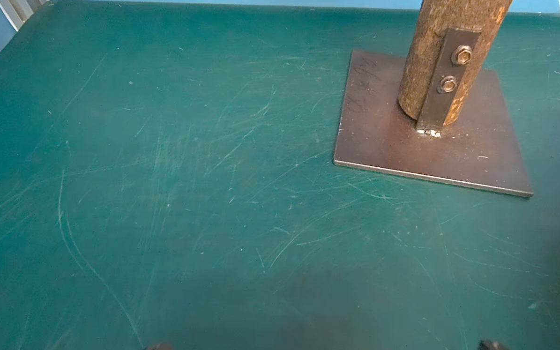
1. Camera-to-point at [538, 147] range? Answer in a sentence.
Relative to the camera, the point at [538, 147] sits at a depth of 21.6 cm.
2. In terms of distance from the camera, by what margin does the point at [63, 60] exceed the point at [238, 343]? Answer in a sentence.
In this image, the point at [63, 60] is behind the point at [238, 343] by roughly 14.9 cm.
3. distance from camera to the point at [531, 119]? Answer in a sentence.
The image puts the point at [531, 119] at a depth of 23.3 cm.
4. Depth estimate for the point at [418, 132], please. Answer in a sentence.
The depth of the point at [418, 132] is 22.8 cm.
